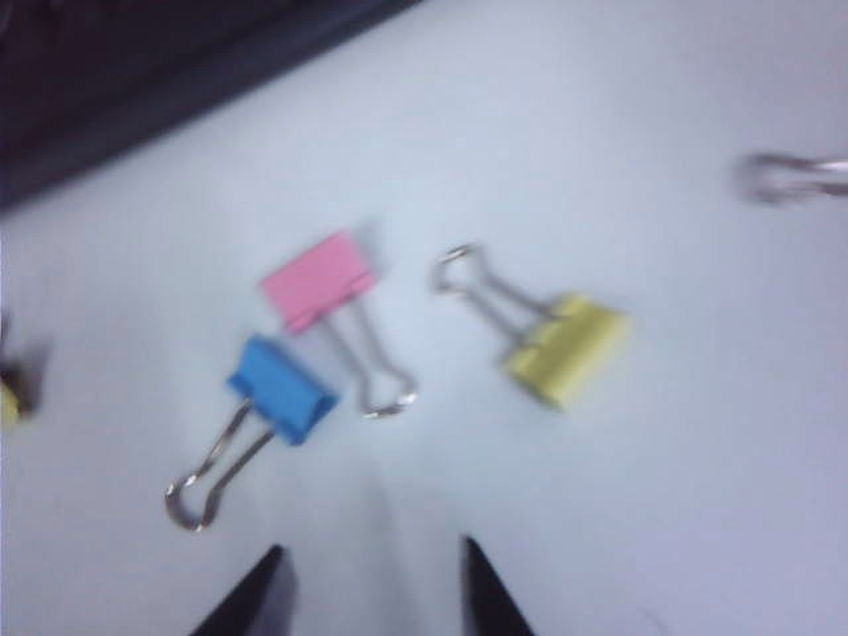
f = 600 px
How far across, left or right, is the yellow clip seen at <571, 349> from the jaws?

right by 41 millimeters

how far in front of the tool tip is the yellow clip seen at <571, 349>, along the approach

~57 millimeters

